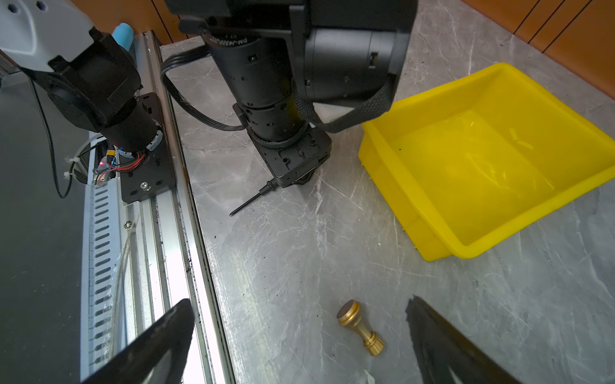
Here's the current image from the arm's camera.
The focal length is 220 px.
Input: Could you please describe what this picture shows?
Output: A robot's gripper camera looks down at a grey, marble-patterned surface with a yellow container, a small brass-coloured object and black robotic equipment on it.
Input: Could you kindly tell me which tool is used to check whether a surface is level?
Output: A spirit level.
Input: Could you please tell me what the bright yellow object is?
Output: It is an open, empty-looking yellow bin.
Input: The small brass knob located at (360, 327) is how far from the camera? Roughly is fine.
Output: Roughly 0.21 metres
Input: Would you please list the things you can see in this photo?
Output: I can see a yellow bin, a small gold-coloured piece, black robot arm parts, cables, metal rails and dark gripper fingers.
